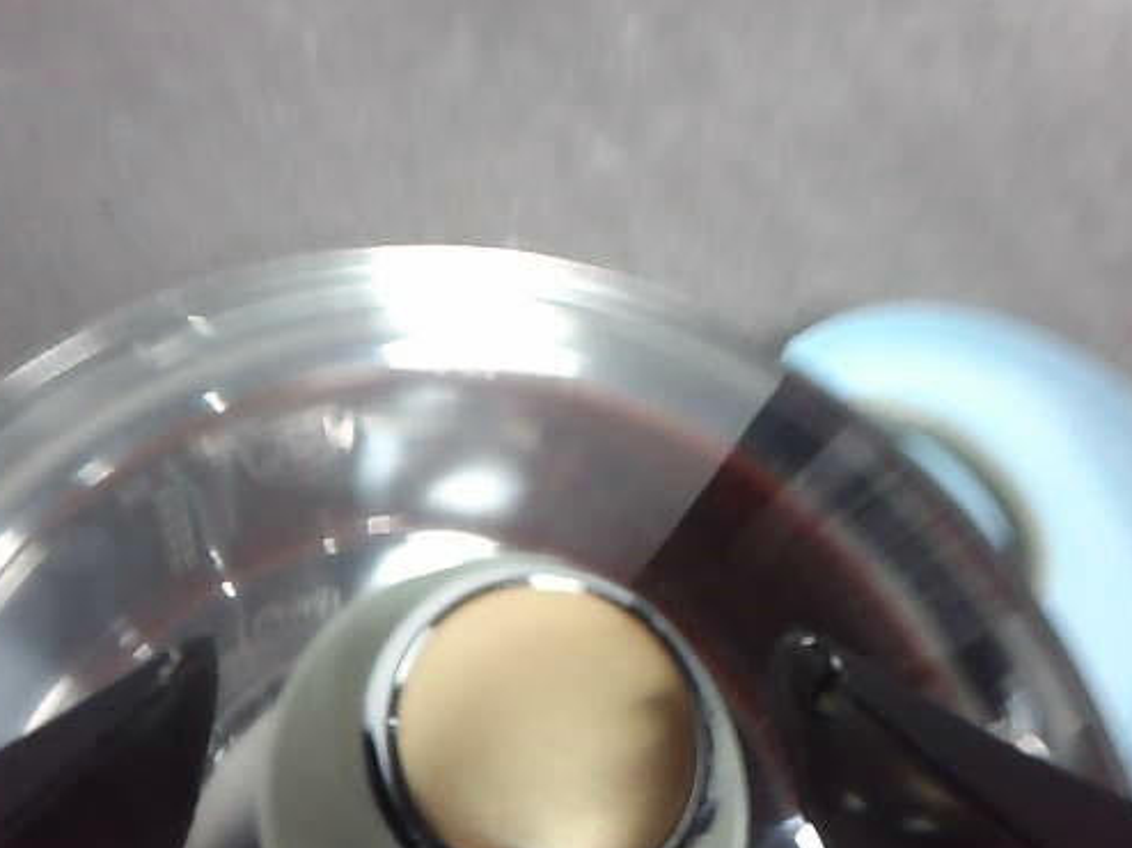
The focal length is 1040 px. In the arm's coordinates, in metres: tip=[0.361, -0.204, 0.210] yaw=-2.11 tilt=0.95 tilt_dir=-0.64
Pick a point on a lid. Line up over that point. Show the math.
Lid: at (276, 443)
Where the gripper would land: (496, 668)
Gap right in the picture: about -0.040 m
Gap up in the picture: about 0.084 m
Picture right, in the arm's axes = (cos(yaw), sin(yaw)) = (cos(-2.11), sin(-2.11)) = (-0.513, -0.858)
Picture up, in the arm's axes = (-sin(yaw), cos(yaw)) = (0.858, -0.513)
Move = gap right * picture right + gap up * picture up = -0.040 * (-0.513, -0.858) + 0.084 * (0.858, -0.513) = (0.093, -0.009) m
Goal = tip + move = (0.361, -0.204) + (0.093, -0.009) = (0.454, -0.213) m
Distance to move = sqrt(0.093^2 + (-0.009)^2) = 0.093 m
Lined up before the move (within 0.02 m)? 0.093 >= 0.02, so no
